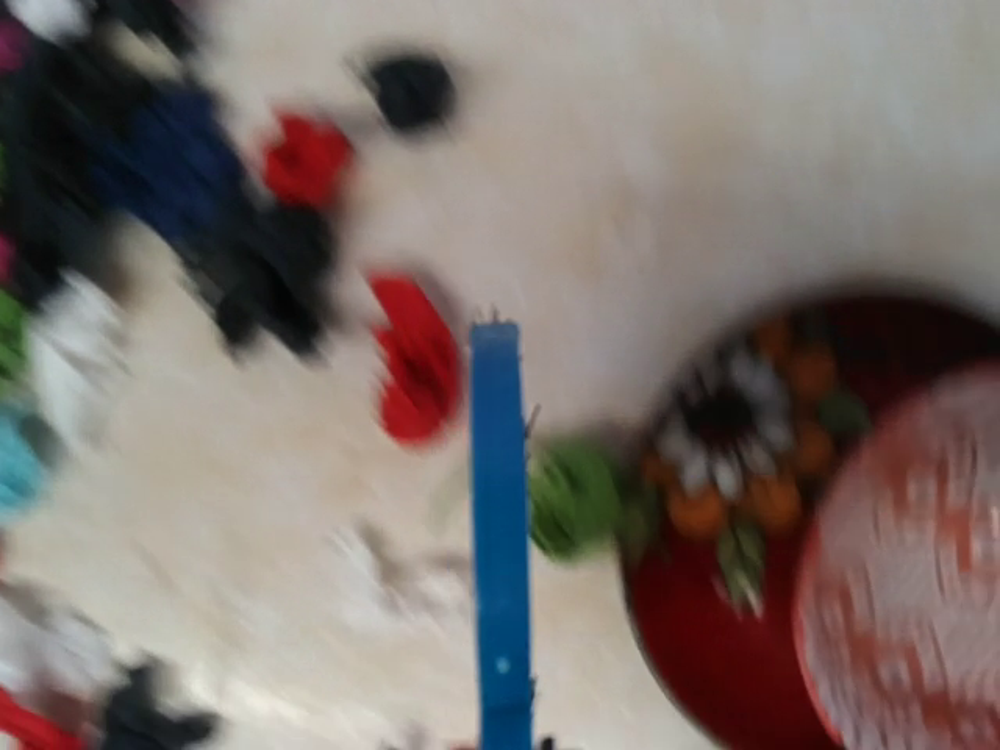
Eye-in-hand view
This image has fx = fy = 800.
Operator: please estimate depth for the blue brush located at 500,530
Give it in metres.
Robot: 0.115 metres
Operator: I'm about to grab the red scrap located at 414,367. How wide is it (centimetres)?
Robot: 2.5 centimetres
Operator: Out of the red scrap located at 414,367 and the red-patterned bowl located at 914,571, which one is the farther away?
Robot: the red scrap
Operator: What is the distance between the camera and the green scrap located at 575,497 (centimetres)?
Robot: 23.7 centimetres
